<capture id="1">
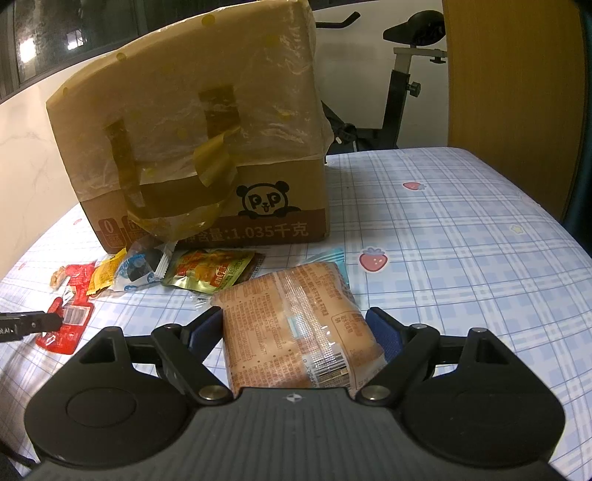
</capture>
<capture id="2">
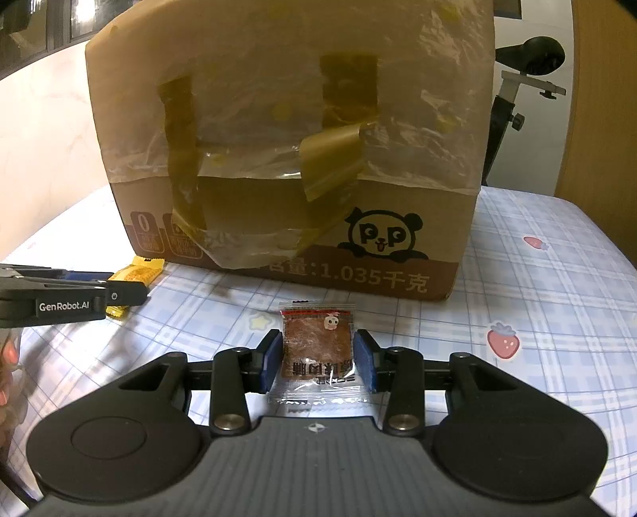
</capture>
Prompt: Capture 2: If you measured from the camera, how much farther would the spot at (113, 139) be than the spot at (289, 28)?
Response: approximately 70 mm

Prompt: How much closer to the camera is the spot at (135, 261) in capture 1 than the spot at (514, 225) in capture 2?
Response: 45 mm

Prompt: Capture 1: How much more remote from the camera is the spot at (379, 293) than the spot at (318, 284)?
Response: approximately 65 mm

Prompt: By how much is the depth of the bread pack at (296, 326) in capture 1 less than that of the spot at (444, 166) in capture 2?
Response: 25 mm

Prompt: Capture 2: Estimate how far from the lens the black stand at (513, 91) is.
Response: approximately 618 mm

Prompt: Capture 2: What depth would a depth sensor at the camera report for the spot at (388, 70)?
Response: approximately 119 mm

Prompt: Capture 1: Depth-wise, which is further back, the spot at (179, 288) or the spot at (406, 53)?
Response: the spot at (406, 53)

